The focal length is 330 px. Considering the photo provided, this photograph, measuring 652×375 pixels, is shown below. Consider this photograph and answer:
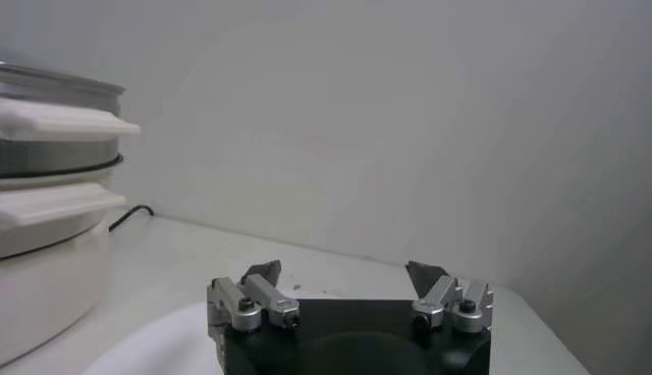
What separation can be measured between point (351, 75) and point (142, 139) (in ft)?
1.33

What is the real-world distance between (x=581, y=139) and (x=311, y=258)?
1.515 ft

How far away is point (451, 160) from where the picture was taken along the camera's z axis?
1.779ft

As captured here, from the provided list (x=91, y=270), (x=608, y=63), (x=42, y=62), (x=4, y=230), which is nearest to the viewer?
(x=4, y=230)

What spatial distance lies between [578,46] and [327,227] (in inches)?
18.71

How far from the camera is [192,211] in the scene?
24.63 inches

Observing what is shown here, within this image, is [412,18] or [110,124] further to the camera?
[412,18]

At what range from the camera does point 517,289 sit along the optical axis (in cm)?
56.4

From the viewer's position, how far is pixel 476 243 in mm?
559

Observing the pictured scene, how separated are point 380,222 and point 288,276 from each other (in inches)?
7.51

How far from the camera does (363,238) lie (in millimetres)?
585

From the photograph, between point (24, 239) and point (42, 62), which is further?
point (42, 62)

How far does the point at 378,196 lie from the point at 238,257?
248 mm

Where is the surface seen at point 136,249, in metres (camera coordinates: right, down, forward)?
(-0.284, 0.088, 0.486)

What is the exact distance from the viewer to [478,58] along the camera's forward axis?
1.677ft

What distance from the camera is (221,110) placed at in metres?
0.59

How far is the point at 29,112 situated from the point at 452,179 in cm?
51.9

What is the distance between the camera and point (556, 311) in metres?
0.56

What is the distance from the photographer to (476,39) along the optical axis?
50.7 cm

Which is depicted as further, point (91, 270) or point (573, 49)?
point (573, 49)

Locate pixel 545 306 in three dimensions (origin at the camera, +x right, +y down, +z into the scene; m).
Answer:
(0.367, 0.199, 0.563)

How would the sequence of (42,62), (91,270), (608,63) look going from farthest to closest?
(42,62), (608,63), (91,270)

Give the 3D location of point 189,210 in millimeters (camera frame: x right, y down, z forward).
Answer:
(-263, 40, 626)
